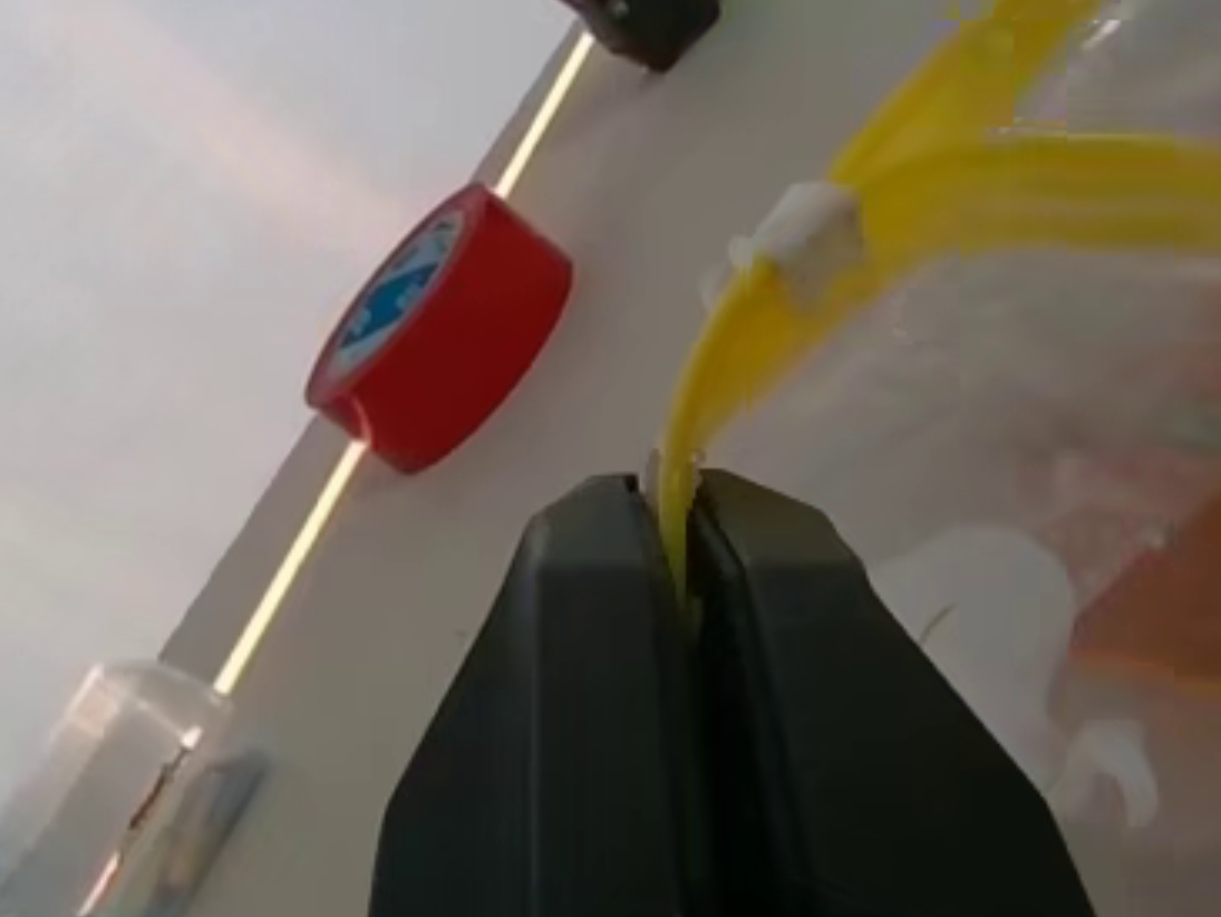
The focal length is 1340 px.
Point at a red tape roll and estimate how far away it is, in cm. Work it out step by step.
Pixel: (439, 336)
Edge pixels: (362, 440), (524, 223)
Apparent span = sqrt((524 - 362)^2 + (440 - 223)^2) = 271 px
Actual span: about 10.2 cm
Depth = focal length * actual span / apparent span = 1340 * 10.2 / 271 = 50.4 cm
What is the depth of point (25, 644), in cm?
82.4
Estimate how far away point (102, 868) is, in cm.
46.7
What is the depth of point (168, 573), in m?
0.858
